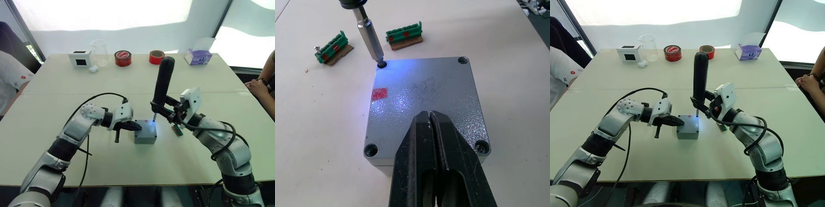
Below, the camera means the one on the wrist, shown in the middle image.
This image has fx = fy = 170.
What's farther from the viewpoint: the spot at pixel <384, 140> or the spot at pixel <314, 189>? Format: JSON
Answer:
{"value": "spot at pixel <314, 189>"}
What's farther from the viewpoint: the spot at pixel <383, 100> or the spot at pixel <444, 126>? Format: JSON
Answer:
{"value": "spot at pixel <383, 100>"}
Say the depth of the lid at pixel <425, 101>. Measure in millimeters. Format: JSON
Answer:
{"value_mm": 109}
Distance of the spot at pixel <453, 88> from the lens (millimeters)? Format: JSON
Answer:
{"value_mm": 113}
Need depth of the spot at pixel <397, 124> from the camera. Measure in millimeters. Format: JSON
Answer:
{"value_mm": 101}
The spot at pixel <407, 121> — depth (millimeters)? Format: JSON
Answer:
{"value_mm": 102}
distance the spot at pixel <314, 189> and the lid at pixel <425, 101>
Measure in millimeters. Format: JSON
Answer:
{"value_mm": 106}
